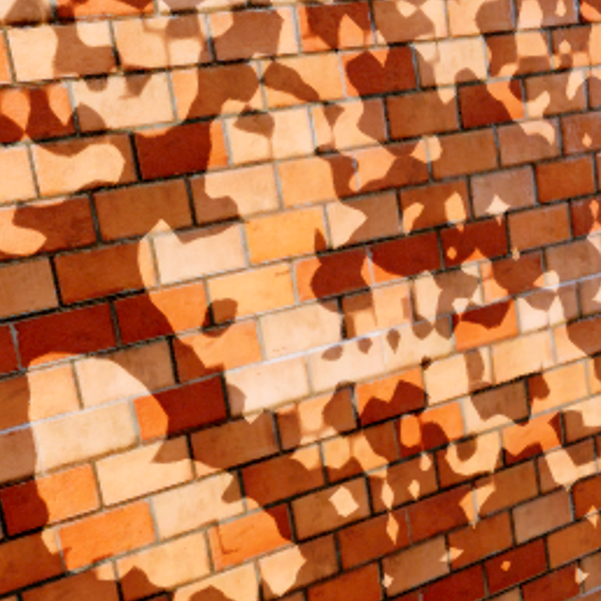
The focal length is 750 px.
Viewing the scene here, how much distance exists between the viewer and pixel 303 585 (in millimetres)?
2017

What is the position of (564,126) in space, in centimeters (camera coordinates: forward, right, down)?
(255, 75, -51)

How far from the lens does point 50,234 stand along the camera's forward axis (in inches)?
64.6

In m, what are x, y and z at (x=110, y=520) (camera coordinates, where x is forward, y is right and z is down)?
(1.71, -0.46, 0.53)

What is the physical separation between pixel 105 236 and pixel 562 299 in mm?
1489

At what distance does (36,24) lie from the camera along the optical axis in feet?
5.36

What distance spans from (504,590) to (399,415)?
0.69 metres

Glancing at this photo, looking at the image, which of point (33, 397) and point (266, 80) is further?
point (266, 80)

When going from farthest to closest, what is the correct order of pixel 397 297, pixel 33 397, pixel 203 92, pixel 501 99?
pixel 501 99, pixel 397 297, pixel 203 92, pixel 33 397

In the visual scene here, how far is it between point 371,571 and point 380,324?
0.69 m

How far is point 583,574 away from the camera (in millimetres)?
2610

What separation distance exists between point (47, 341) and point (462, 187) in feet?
4.23

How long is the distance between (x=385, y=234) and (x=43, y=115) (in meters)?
0.99

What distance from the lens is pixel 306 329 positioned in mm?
2029

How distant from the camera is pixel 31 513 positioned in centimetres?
160

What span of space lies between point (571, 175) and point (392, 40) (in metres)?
0.75

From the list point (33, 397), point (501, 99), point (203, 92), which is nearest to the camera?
point (33, 397)

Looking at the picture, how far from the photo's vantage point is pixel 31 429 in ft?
5.27

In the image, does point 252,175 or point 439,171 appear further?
point 439,171

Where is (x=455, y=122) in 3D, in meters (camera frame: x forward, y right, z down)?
(2.31, 0.40, -0.49)

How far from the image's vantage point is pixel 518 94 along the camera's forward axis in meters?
2.44

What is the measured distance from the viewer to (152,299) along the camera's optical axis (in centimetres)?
178

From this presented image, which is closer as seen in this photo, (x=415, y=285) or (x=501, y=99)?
(x=415, y=285)
